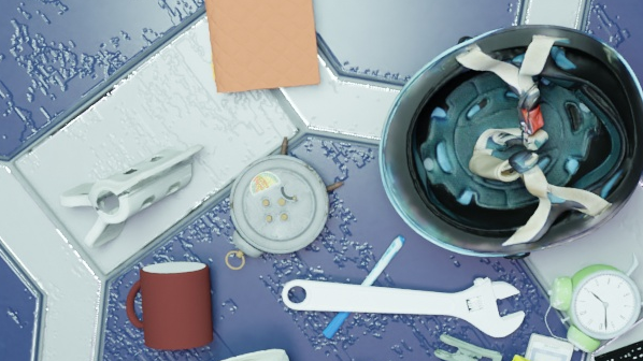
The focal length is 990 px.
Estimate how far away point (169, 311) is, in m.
1.036
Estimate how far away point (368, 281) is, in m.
1.100
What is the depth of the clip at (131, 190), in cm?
102.1
